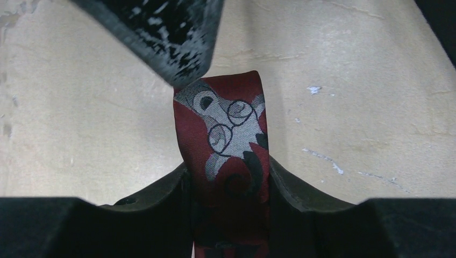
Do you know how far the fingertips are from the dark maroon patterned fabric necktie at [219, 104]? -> Something like 0.049 m.
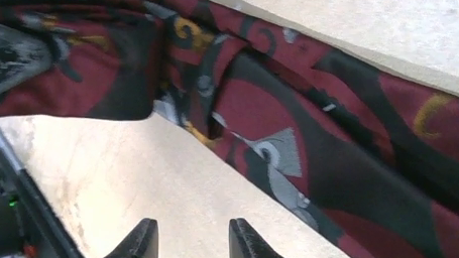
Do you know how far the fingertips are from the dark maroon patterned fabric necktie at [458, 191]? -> Something like 0.084 m.
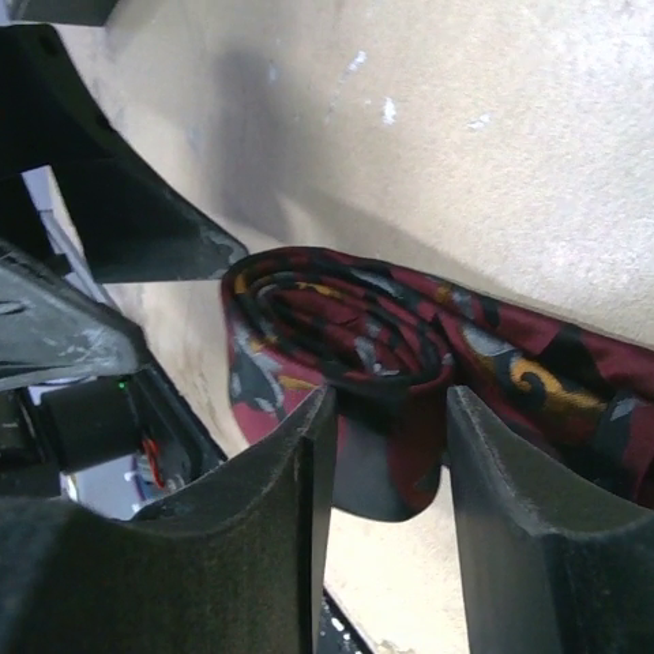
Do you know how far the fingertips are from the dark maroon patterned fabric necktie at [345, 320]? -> Something like 0.039 m.
